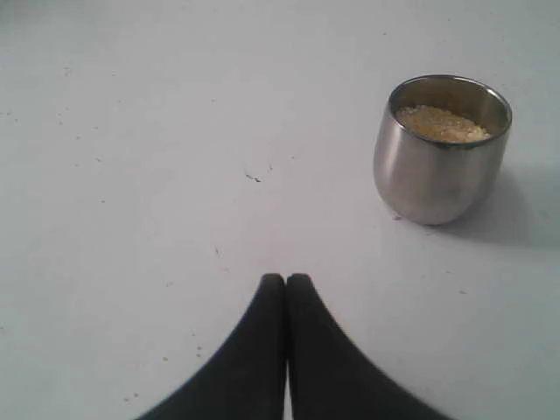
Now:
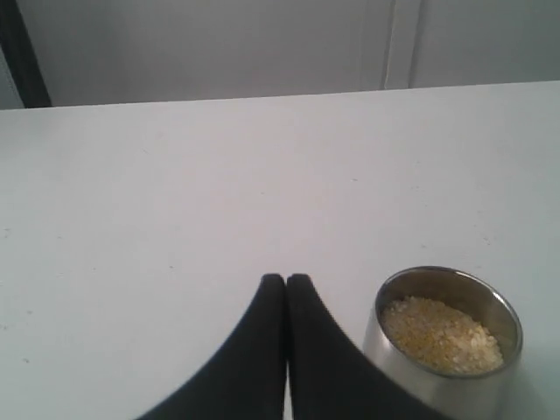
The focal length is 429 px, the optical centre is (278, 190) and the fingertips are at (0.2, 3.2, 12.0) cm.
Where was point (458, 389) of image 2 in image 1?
[453, 160]
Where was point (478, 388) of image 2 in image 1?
[468, 158]
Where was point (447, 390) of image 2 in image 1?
[444, 162]
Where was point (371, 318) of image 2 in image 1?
[385, 113]
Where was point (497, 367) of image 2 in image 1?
[484, 139]
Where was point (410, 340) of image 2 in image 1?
[416, 130]
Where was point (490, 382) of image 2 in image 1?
[477, 151]
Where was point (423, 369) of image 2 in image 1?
[425, 140]
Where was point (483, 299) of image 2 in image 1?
[479, 100]
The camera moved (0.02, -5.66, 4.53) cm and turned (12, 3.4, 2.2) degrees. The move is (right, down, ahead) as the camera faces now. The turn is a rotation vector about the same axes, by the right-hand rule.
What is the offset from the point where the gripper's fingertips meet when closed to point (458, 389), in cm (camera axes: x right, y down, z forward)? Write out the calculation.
In image 1: (453, 160)
Lens distortion: small
With the camera's turn undone = (453, 160) rotated by (-12, -3.4, -2.2) degrees = (425, 244)
Parallax in y = 244 - 389 = -145 px
Pixels from centre = 244 - 190 = 54 px
Depth = (focal length * move down - pixels from centre * move ahead) / parallax = (429 * (-5.66) - 54 * 4.53) / (-145) = (-2428.14 - 244.62) / (-145) = -2672.76 / (-145) = 18.4 cm
Right of the camera = (x - centre x) * depth / focal length = (458 - 278) * 18.4 / 429 = 7.7 cm
Down from the camera = (y - centre y) * depth / focal length = (389 - 190) * 18.4 / 429 = 8.5 cm
Offset = (right, down, depth) - fingertips = (7.7, 8.5, 18.4) - (0.2, 3.2, 12.0) = (7.5, 5.3, 6.4) cm
Between the fingers? no
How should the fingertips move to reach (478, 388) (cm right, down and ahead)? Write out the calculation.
In image 1: (468, 158)
Lens distortion: small
With the camera's turn undone = (468, 158) rotated by (-12, -3.4, -2.2) degrees = (439, 241)
Parallax in y = 241 - 388 = -147 px
Pixels from centre = 241 - 190 = 51 px
Depth = (focal length * move down - pixels from centre * move ahead) / parallax = (429 * (-5.66) - 51 * 4.53) / (-147) = (-2428.14 - 231.03) / (-147) = -2659.17 / (-147) = 18.1 cm
Right of the camera: about 8.3 cm
Down from the camera: about 8.2 cm
Offset = (right, down, depth) - fingertips = (8.3, 8.2, 18.1) - (0.2, 3.2, 12.0) = (8.1, 5.0, 6.1) cm
Between the fingers? no
